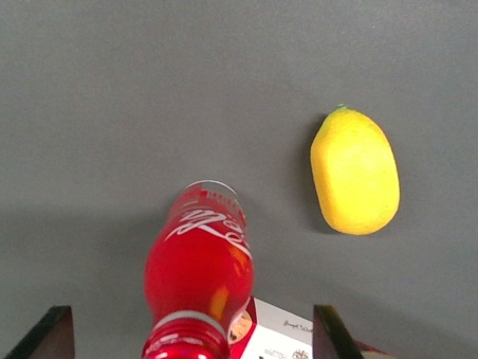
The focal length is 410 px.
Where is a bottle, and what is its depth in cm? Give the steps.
Pixel: (199, 273)
Edge pixels: (147, 300), (245, 307)
Span in the image = sqrt((245 - 147)^2 + (307 - 300)^2) = 98 px
True span: about 3.9 cm
Depth = focal length * true span / span in the image = 410 * 3.9 / 98 = 16.3 cm
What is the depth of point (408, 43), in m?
0.278
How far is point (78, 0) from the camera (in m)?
0.273
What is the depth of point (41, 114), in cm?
28.5
